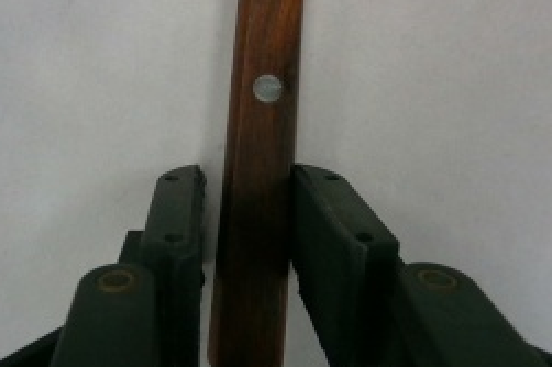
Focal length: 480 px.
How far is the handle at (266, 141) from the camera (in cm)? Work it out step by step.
Real span ≈ 1.3 cm
Endpoints: (227, 139), (293, 143)
Span in the image = sqrt((293 - 227)^2 + (143 - 139)^2) = 66 px
Distance from the camera = focal length * real span / span in the image = 480 * 1.3 / 66 = 9.5 cm
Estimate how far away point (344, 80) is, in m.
0.110
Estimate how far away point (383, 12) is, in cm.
10.9
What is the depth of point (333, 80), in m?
0.110
